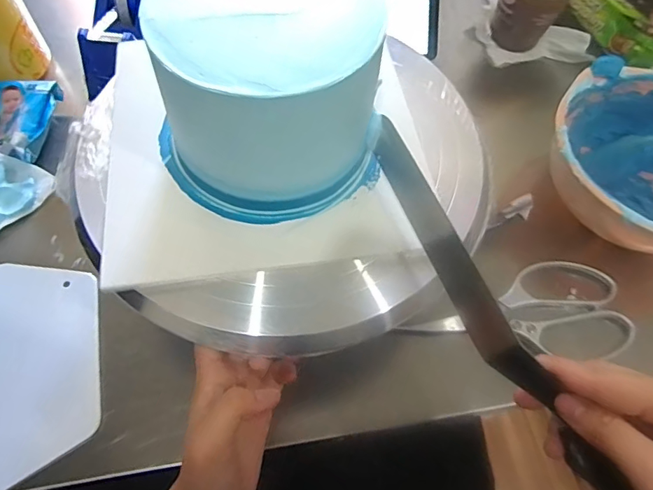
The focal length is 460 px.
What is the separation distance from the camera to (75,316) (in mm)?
389

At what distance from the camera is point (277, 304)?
1.387 feet

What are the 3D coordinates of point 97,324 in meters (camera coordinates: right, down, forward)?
(-0.198, 0.068, 0.390)

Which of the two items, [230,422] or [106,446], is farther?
[106,446]

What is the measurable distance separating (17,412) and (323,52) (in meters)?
0.357

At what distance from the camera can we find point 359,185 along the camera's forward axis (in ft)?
1.011

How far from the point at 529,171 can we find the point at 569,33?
0.182m

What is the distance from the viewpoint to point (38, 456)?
0.343 m

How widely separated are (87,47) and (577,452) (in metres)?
0.492

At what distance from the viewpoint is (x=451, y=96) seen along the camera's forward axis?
36.0 centimetres

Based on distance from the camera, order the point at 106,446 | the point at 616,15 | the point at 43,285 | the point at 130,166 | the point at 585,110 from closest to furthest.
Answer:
the point at 130,166, the point at 106,446, the point at 43,285, the point at 585,110, the point at 616,15

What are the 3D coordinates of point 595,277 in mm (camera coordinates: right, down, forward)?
(236, 27, 431)

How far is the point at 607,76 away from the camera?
0.463 metres

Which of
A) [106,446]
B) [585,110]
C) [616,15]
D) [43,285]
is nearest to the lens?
[106,446]

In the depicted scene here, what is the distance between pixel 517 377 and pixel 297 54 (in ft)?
0.643

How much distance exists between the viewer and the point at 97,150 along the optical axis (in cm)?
31.5

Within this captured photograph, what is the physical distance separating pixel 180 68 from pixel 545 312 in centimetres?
35.6

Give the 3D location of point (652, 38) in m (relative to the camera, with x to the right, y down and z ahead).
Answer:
(0.335, -0.214, 0.496)

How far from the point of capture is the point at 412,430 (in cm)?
53.4

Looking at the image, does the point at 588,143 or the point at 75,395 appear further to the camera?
the point at 588,143

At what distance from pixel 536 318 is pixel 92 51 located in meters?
0.476

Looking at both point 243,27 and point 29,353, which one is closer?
point 243,27

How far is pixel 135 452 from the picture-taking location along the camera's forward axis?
14.11 inches
